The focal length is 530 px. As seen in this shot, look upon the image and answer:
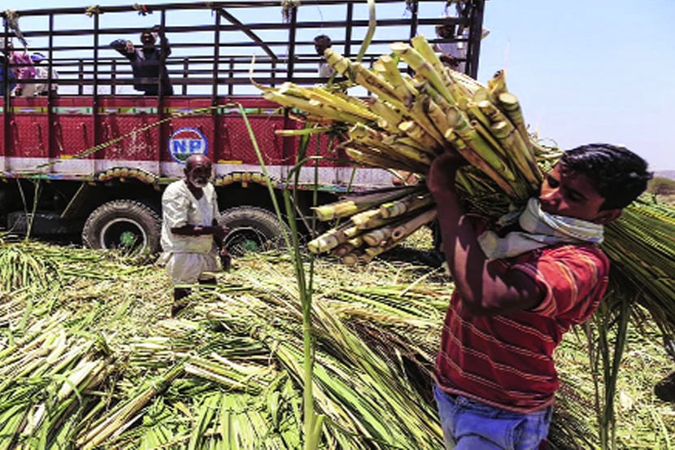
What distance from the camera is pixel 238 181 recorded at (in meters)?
6.11

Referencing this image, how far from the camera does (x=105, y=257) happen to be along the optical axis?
20.1 ft

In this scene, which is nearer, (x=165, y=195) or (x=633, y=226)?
(x=633, y=226)

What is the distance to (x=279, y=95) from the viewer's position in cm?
142

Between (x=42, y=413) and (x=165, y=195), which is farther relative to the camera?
(x=165, y=195)

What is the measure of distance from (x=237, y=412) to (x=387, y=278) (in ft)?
8.63

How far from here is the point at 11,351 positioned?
103 inches

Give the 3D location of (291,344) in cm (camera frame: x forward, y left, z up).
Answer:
(254, 22, -57)

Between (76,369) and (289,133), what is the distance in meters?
1.58

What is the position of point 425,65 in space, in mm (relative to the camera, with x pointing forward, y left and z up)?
(1233, -206, 372)

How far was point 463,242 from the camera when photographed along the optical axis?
130cm

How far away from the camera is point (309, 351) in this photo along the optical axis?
165cm

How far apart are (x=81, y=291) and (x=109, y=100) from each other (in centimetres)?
280

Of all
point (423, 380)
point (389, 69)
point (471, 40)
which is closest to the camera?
point (389, 69)

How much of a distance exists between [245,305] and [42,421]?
115 cm

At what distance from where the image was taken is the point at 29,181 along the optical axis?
708 cm

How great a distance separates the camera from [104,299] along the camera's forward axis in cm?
434

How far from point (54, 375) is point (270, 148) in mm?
4053

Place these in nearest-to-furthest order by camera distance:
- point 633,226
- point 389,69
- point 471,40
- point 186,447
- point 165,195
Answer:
point 389,69
point 633,226
point 186,447
point 165,195
point 471,40

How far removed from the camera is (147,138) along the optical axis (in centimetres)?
629

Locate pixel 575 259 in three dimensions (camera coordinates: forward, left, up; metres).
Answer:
(1.30, -0.59, -0.09)

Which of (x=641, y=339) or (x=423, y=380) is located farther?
(x=641, y=339)

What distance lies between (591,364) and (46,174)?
21.6 feet
